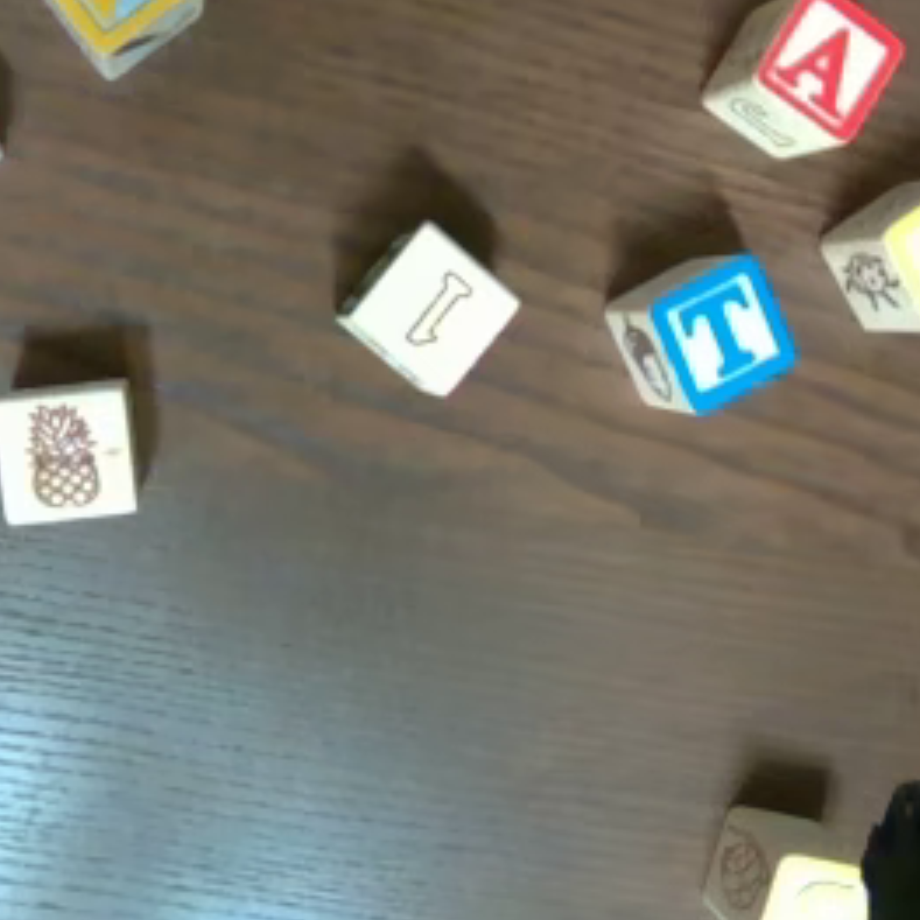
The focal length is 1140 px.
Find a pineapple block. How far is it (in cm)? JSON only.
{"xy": [61, 428], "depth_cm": 26.1}
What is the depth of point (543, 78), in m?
0.294
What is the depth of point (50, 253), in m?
0.285
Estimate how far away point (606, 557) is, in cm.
31.2
